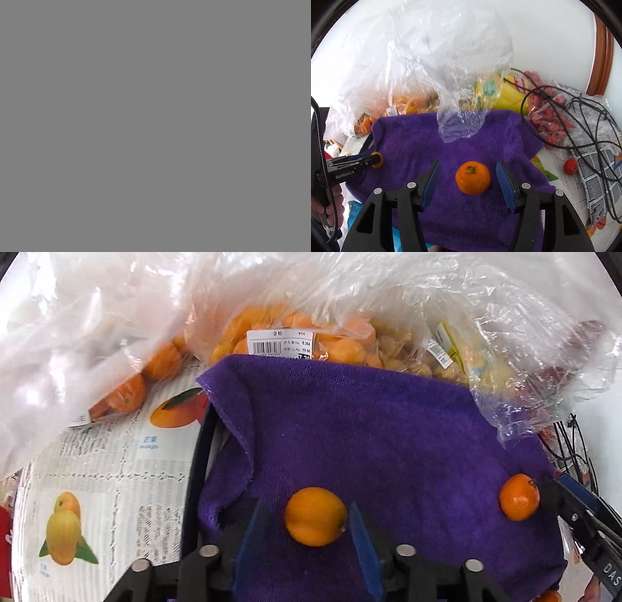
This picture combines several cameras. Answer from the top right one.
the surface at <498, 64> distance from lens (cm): 12.0
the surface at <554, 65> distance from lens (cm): 24.8
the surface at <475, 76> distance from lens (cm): 14.7
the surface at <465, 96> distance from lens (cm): 16.7
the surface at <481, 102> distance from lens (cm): 17.8
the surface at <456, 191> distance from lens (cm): 15.4
